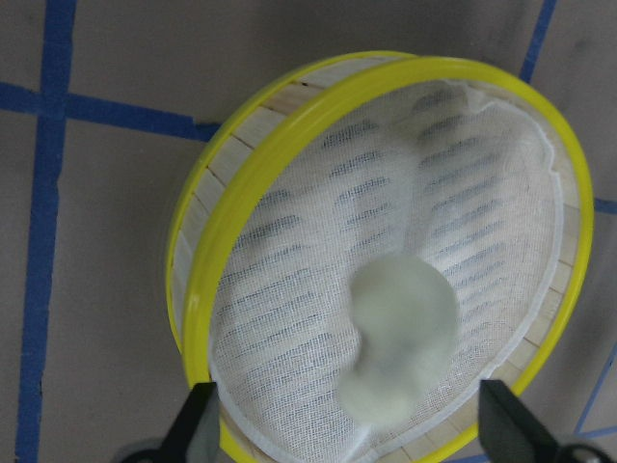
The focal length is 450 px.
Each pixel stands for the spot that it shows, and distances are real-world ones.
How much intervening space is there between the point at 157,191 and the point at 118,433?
136 millimetres

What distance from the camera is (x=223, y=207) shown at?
0.159 m

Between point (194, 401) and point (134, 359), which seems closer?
point (194, 401)

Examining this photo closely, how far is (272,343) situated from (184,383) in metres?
0.061

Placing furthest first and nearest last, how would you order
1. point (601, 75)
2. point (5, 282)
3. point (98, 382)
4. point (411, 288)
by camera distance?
point (601, 75), point (411, 288), point (98, 382), point (5, 282)

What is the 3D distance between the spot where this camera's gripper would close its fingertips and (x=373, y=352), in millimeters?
98

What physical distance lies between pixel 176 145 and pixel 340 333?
0.128m

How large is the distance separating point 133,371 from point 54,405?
0.039m

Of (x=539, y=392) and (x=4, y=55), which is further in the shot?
(x=539, y=392)

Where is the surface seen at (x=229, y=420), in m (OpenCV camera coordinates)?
(-0.038, 0.088, 0.206)

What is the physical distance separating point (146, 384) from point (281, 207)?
0.404 feet

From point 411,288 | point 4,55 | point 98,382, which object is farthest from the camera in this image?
point 411,288

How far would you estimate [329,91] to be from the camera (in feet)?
0.536

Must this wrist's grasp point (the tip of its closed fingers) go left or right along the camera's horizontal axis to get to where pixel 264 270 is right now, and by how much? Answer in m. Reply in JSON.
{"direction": "left", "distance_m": 0.034}

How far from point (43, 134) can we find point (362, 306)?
0.169 meters

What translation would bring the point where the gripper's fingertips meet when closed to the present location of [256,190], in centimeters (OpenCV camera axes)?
(-3.1, -7.3, -0.4)

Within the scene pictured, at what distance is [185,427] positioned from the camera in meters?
0.118

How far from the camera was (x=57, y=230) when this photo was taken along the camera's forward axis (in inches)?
7.60

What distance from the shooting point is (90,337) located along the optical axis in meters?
0.215

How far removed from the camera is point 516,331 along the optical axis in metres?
0.280

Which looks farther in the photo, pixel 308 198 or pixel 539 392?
pixel 539 392

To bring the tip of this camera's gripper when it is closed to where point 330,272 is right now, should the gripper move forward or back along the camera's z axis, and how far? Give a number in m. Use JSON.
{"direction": "forward", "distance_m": 0.066}

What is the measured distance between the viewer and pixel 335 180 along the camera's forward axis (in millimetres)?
208

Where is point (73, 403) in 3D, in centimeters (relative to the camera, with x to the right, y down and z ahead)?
(-12.0, 8.7, 22.3)

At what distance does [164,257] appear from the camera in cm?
21.6

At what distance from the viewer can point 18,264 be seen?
19.1 centimetres

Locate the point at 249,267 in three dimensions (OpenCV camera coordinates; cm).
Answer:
(-2.9, 1.7, 20.3)
